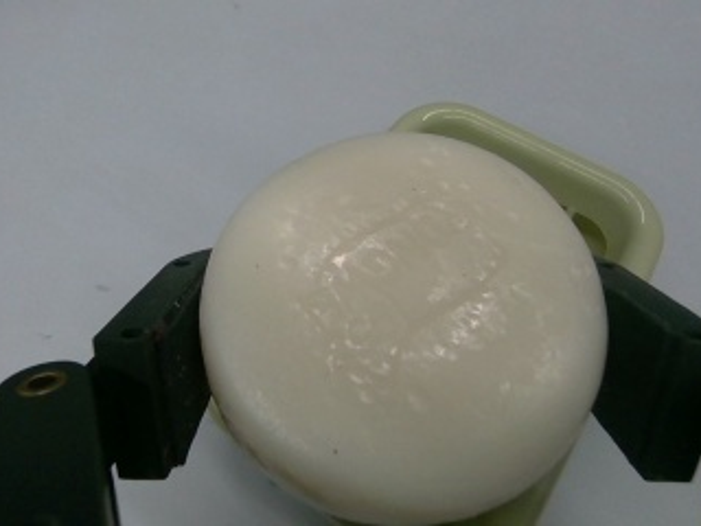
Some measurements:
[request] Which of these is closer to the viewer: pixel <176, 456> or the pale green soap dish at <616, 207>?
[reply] pixel <176, 456>
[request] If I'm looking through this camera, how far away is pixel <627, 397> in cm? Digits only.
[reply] 7.6
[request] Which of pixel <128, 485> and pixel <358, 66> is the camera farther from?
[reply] pixel <358, 66>
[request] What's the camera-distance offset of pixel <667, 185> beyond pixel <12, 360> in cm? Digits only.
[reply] 2.9
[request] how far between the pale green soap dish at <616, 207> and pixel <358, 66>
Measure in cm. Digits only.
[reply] 12.6
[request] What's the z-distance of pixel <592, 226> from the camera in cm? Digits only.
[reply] 14.7
